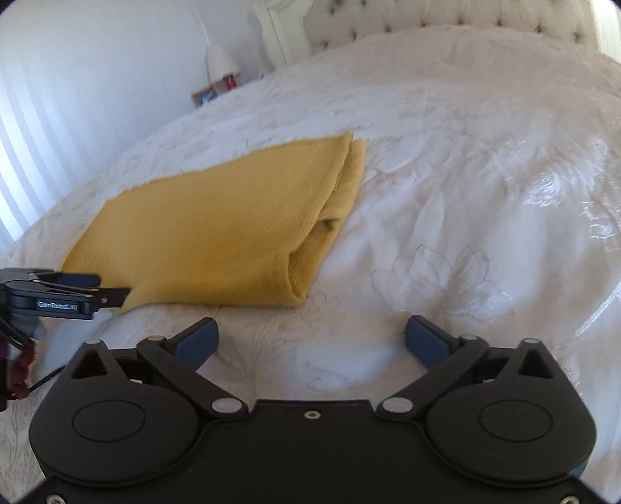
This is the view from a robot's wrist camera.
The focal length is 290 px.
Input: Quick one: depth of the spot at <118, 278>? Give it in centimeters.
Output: 22.6
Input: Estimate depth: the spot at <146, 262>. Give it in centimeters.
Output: 23.1
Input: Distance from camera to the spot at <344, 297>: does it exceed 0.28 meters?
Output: No
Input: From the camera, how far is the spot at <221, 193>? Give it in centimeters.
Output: 29.2
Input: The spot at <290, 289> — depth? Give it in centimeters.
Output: 15.5
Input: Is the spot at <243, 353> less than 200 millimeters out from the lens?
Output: Yes
